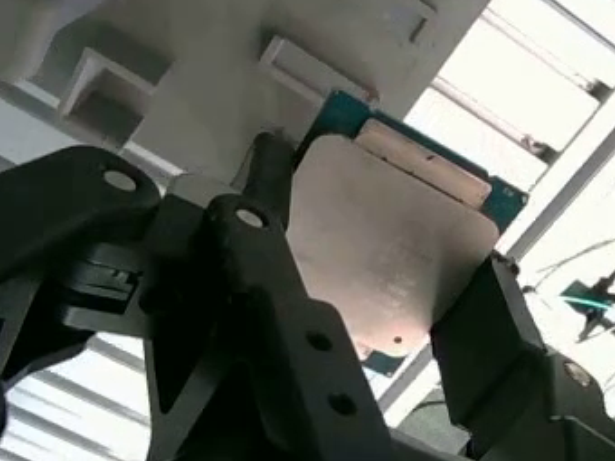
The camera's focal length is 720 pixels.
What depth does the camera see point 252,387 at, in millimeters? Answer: 87 mm
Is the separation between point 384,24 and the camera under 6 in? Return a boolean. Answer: false
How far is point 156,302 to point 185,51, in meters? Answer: 0.253 m
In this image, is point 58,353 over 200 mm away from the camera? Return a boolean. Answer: false
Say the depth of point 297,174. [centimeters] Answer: 13.8 cm
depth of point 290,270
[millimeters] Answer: 103 mm
